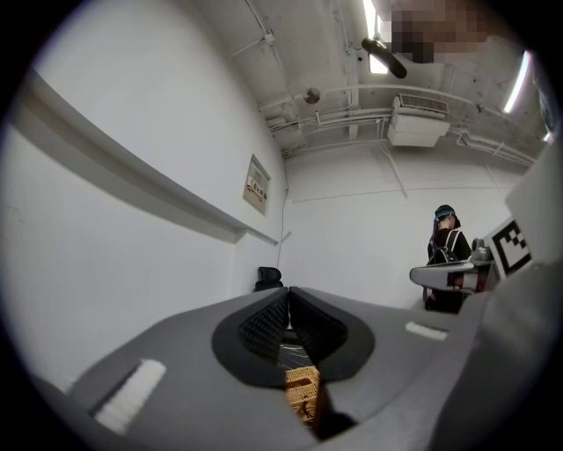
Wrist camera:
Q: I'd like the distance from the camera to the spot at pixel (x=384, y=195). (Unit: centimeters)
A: 150.8cm
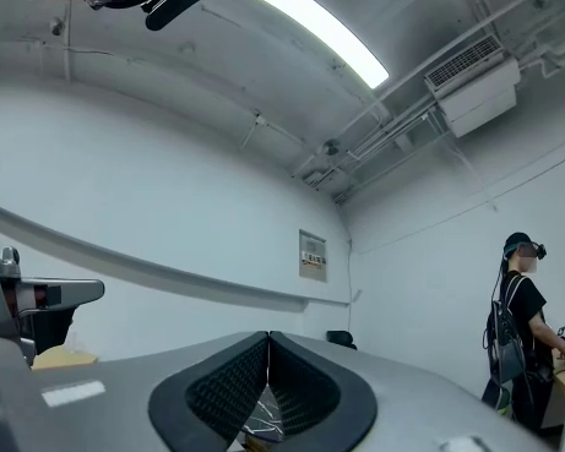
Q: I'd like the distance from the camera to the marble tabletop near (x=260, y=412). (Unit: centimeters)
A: 63.8cm
